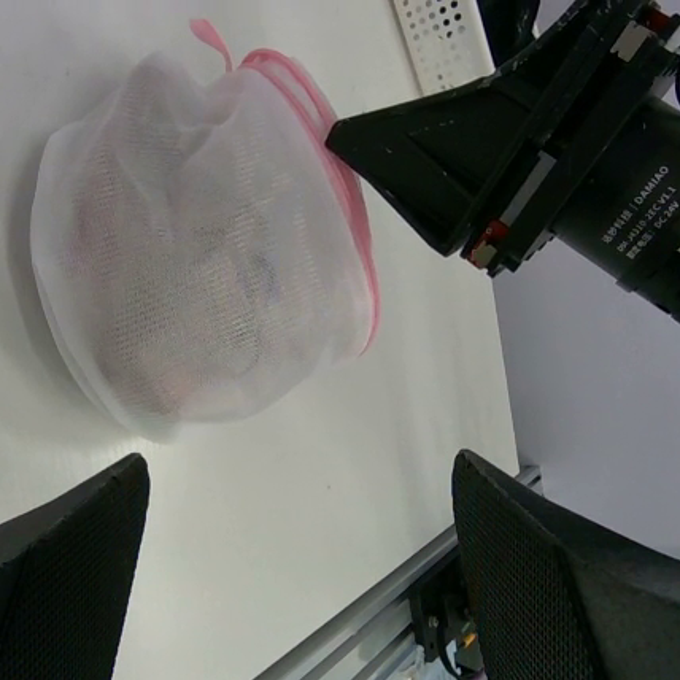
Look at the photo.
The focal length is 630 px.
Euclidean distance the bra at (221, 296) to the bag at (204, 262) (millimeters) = 16
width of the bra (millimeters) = 148
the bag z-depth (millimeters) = 262
